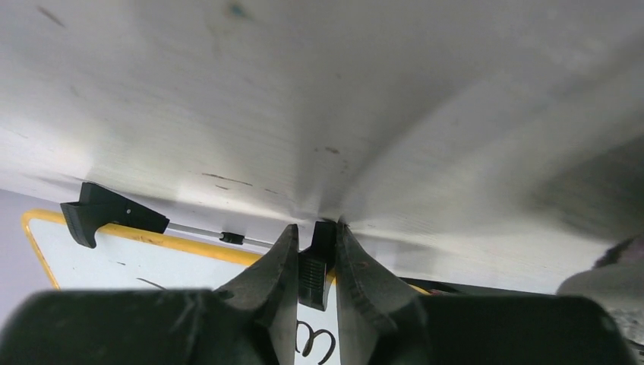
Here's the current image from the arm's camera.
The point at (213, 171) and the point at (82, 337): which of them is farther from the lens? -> The point at (213, 171).
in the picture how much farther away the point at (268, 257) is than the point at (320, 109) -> Around 4.0 centimetres.
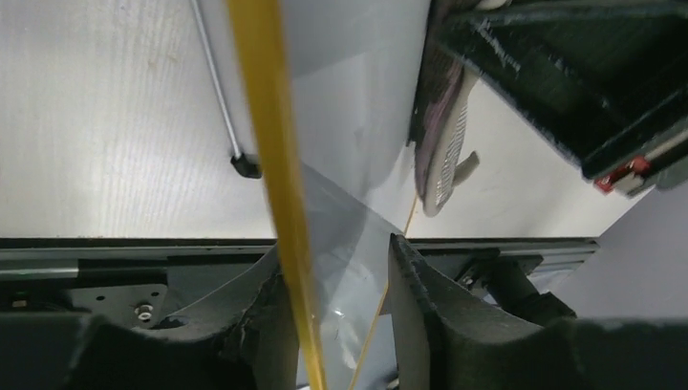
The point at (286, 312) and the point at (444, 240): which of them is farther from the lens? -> The point at (444, 240).
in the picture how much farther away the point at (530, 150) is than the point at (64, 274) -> Around 13.3 centimetres.
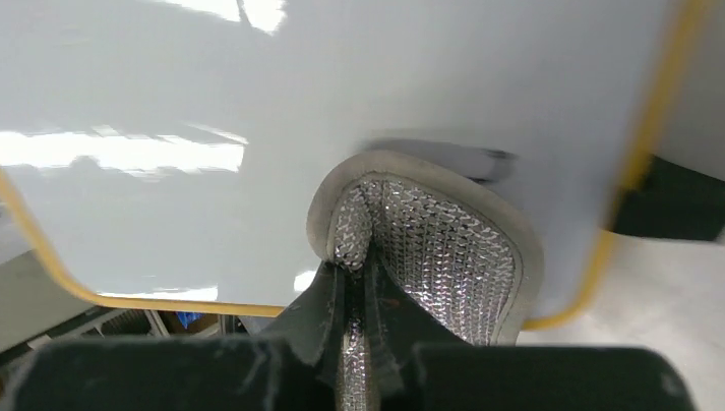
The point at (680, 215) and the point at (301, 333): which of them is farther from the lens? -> The point at (680, 215).
